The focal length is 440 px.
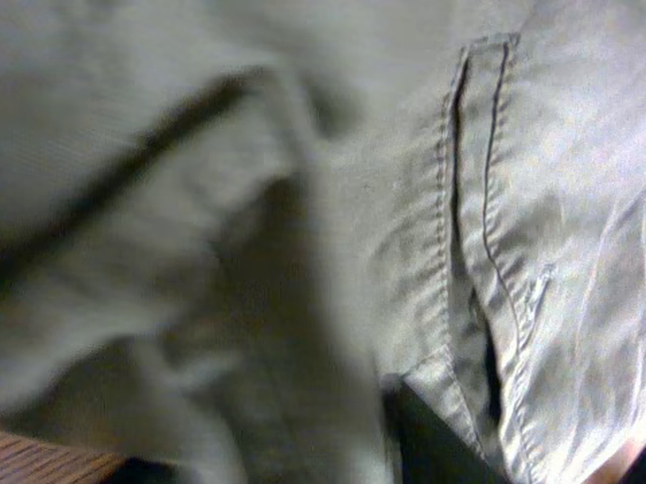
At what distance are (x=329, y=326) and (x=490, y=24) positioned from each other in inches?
4.07

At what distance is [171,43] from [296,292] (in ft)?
0.198

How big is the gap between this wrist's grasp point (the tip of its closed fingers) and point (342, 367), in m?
0.023

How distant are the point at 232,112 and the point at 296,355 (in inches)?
2.36

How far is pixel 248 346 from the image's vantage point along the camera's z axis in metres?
0.103

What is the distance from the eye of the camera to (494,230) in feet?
0.517

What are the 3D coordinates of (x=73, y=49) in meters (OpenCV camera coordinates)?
(-0.041, -0.032, 0.070)

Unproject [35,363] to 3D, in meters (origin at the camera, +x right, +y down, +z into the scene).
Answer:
(-0.052, 0.022, 0.076)

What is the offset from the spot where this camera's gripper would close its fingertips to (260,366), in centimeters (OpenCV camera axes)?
(-1.1, -0.4, 1.0)

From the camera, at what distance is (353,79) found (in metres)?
0.108

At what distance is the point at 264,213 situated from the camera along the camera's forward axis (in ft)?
0.326

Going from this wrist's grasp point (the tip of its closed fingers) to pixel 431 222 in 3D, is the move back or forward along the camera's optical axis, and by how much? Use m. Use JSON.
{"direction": "forward", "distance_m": 0.040}

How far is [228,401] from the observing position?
0.333 ft

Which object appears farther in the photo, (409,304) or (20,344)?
(409,304)

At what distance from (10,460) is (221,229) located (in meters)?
0.059

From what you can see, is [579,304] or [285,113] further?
[579,304]

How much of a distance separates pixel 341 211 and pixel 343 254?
0.011 m

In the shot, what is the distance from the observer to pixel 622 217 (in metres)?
0.230

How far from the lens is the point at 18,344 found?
0.244ft

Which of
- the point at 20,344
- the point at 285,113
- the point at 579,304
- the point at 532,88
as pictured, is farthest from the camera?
the point at 579,304

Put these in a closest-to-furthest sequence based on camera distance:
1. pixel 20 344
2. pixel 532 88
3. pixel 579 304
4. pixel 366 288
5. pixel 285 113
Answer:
1. pixel 20 344
2. pixel 285 113
3. pixel 366 288
4. pixel 532 88
5. pixel 579 304

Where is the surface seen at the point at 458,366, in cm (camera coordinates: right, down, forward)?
(5.0, 4.6, 16.3)

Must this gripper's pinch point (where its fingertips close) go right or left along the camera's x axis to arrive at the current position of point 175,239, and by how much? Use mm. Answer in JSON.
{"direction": "left", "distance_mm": 26}

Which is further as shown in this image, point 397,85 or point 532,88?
point 532,88

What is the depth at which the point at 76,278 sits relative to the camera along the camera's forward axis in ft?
0.260

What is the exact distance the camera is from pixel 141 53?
0.076m

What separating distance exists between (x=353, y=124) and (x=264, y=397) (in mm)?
71
